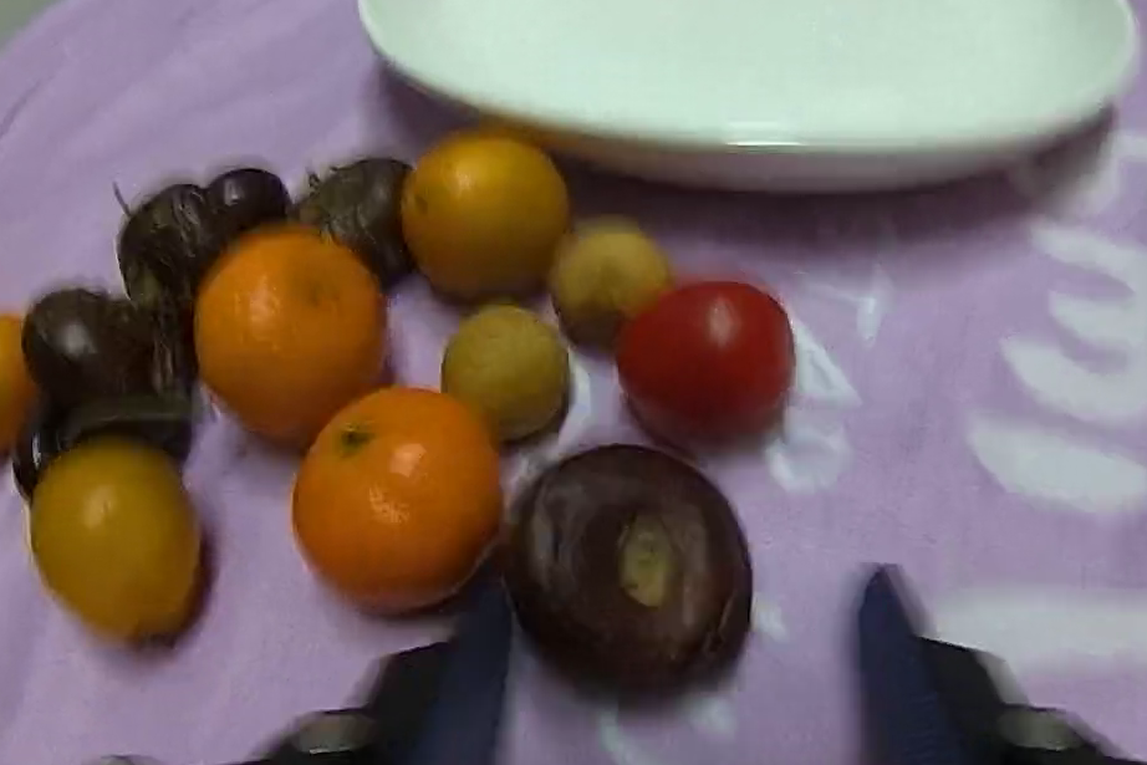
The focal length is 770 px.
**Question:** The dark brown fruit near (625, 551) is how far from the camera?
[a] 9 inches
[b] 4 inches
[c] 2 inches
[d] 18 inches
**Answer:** b

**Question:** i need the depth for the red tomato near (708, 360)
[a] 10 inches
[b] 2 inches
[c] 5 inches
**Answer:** c

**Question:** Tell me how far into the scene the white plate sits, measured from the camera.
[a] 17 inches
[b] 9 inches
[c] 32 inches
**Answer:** b

